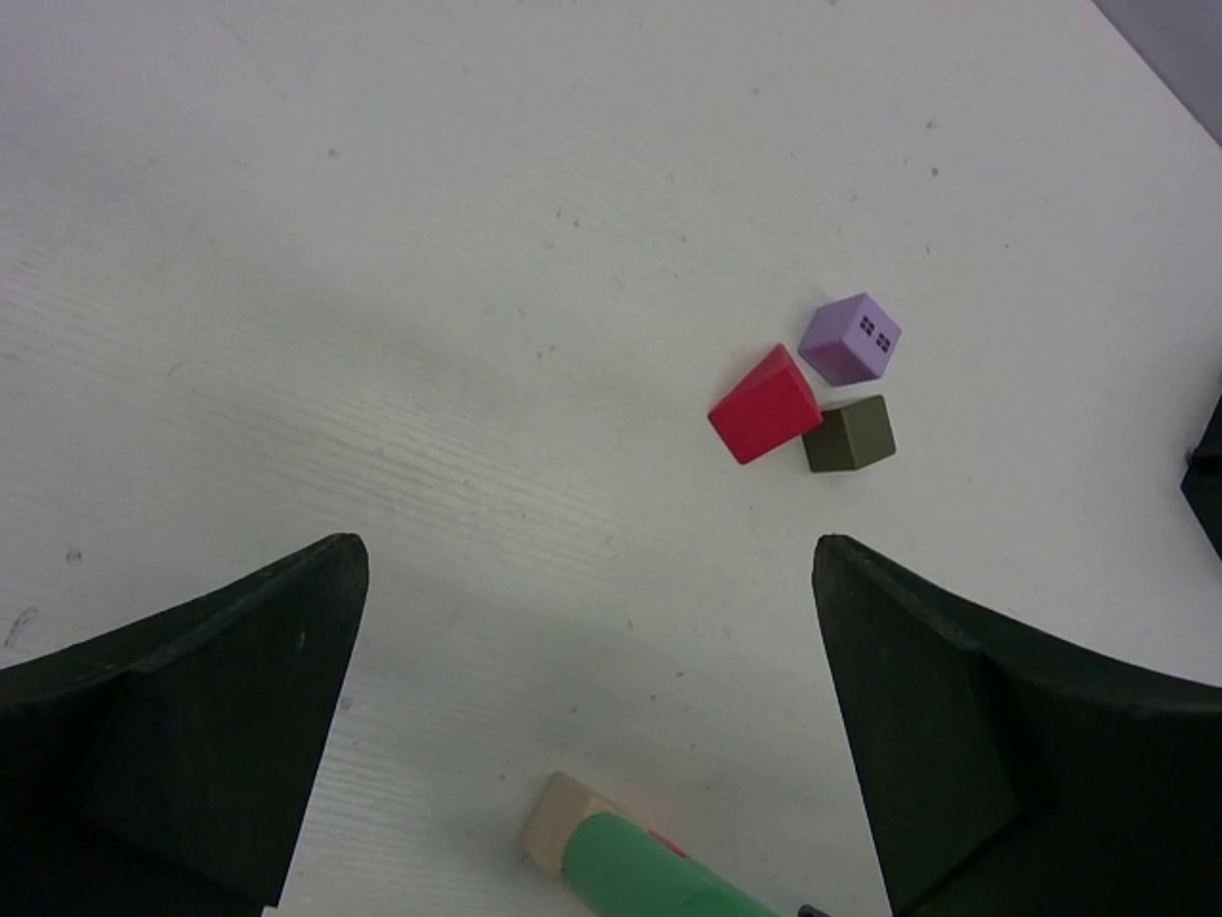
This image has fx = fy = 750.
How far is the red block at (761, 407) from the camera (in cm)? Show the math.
Actual size ≈ 3.4 cm
Endpoints: (744, 377), (783, 445)
Size in the image = √((783 − 744)² + (445 − 377)²) = 78 px
Distance = focal length × actual size ÷ size in the image = 750 × 3.4 ÷ 78 = 32.7 cm
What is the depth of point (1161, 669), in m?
0.503
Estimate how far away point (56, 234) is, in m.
0.213
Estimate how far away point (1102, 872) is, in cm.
6.4
